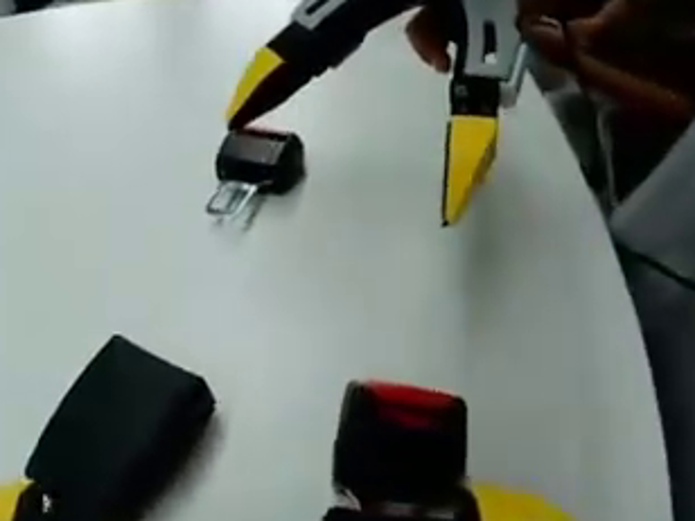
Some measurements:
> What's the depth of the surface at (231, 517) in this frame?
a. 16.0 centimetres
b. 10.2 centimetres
a
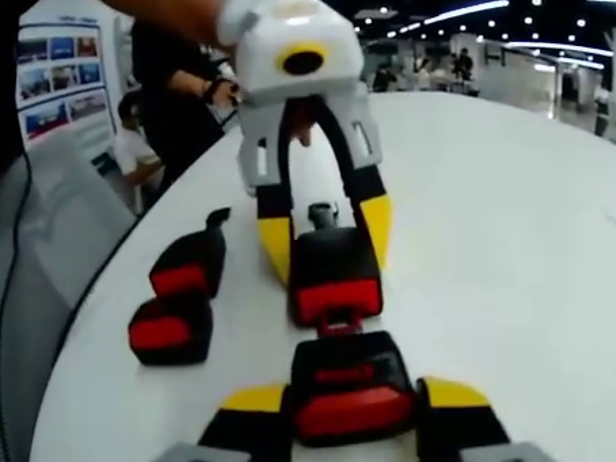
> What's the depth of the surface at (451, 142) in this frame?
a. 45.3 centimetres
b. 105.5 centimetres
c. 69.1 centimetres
a
